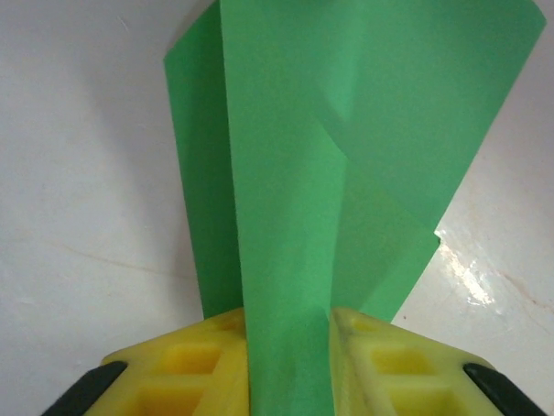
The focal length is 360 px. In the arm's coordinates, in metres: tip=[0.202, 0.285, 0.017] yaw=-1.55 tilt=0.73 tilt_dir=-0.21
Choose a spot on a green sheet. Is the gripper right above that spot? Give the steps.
Green sheet: at (364, 93)
Going straight down, the gripper lands at: (296, 324)
Error right in the picture ≈ 0.021 m
Error up in the picture ≈ 0.070 m
Picture right, in the arm's axes = (cos(yaw), sin(yaw)) = (cos(-1.55), sin(-1.55)) = (0.021, -1.000)
Picture up, in the arm's axes = (-sin(yaw), cos(yaw)) = (1.000, 0.021)
Move = error right * picture right + error up * picture up = 0.021 * (0.021, -1.000) + 0.070 * (1.000, 0.021) = (0.070, -0.020) m
Target = tip + move = (0.202, 0.285) + (0.070, -0.020) = (0.272, 0.265) m
Length of the move = sqrt(0.070^2 + (-0.020)^2) = 0.073 m
Lined up (within 0.02 m)? 0.073 >= 0.02, so no
